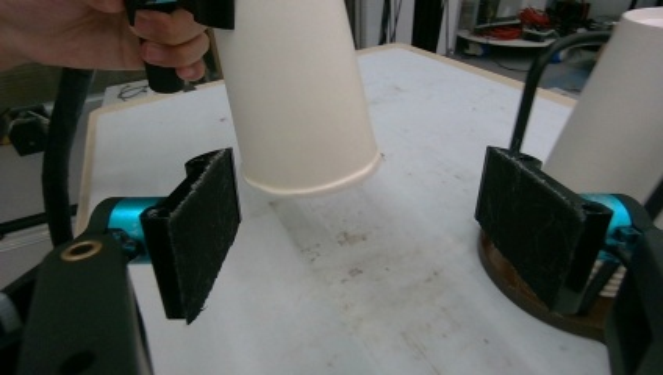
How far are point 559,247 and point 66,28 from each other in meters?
0.271

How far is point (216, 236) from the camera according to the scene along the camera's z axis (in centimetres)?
9.0

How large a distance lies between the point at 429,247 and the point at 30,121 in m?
2.163

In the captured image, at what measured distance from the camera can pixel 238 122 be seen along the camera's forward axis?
0.150m

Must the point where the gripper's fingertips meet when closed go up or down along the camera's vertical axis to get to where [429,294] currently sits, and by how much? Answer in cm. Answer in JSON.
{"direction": "down", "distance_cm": 5.8}

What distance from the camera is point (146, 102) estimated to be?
48.3 centimetres

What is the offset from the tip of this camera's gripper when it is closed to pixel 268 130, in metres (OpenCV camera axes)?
(-0.035, -0.030, 0.028)

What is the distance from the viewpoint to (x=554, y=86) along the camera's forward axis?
2.240 metres

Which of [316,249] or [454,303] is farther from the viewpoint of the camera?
[316,249]

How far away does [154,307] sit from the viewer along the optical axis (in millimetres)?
208

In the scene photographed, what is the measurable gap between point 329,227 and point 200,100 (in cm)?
31.9

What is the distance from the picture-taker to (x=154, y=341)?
18.9 centimetres

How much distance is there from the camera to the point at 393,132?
37.0 centimetres

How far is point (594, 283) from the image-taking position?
0.536 ft

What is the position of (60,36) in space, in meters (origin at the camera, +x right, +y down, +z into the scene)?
(-0.165, -0.092, 0.205)

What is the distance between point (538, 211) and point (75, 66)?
26.6 cm

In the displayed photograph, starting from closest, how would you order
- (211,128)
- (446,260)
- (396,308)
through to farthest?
(396,308) → (446,260) → (211,128)

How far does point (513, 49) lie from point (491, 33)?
304 mm

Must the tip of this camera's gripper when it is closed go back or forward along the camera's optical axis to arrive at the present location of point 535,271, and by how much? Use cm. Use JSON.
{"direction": "back", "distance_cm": 2.5}

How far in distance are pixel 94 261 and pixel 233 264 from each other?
17.6cm

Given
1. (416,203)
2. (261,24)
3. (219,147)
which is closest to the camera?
(261,24)

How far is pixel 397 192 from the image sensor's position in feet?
0.929

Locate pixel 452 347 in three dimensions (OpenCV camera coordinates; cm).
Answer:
(6.3, 8.4, 17.7)

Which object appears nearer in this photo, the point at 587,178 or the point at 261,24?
the point at 261,24

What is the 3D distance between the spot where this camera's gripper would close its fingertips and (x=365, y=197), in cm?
16.9

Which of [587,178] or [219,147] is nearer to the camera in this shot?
[587,178]

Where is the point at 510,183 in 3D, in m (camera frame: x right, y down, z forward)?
(0.051, -0.001, 0.096)
